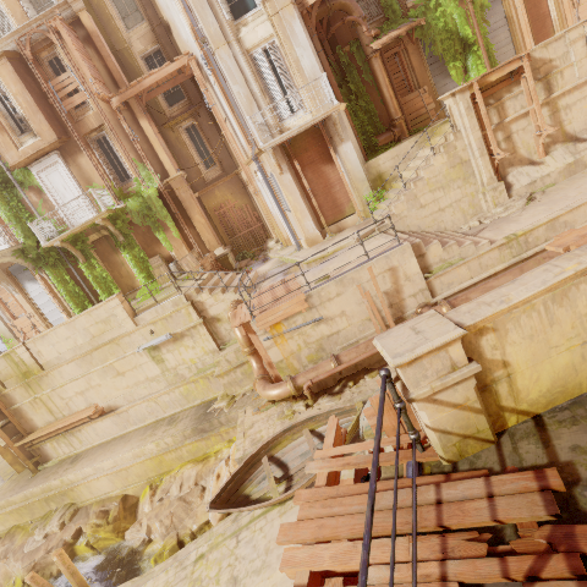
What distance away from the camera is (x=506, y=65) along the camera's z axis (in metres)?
13.5

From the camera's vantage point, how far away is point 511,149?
1465 centimetres

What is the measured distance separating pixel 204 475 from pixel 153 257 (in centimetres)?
1126

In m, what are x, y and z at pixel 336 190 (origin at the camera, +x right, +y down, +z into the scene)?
(1.83, -4.37, 16.97)

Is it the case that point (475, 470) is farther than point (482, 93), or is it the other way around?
point (482, 93)

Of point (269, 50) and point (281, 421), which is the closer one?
point (281, 421)

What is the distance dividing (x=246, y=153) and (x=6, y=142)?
11284 millimetres

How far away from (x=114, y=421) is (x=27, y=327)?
9568 millimetres

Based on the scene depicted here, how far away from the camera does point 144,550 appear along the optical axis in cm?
1409

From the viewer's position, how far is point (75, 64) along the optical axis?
18241 millimetres

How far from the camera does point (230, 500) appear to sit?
1159cm

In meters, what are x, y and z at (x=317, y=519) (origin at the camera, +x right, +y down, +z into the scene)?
(0.21, 2.01, 3.40)

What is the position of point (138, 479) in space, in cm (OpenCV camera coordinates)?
(-650, 785, 1594)

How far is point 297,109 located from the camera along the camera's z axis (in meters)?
16.0

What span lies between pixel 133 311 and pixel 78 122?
10.2 meters

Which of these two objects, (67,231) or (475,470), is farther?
(67,231)

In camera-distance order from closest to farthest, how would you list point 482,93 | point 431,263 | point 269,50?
point 431,263, point 482,93, point 269,50

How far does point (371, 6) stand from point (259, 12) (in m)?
5.67

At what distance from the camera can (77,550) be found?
50.7 feet

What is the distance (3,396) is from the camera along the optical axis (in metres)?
17.6

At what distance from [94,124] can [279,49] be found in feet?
32.2

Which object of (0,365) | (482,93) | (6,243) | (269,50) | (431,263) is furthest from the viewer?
(6,243)

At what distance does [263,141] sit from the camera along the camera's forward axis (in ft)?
53.0
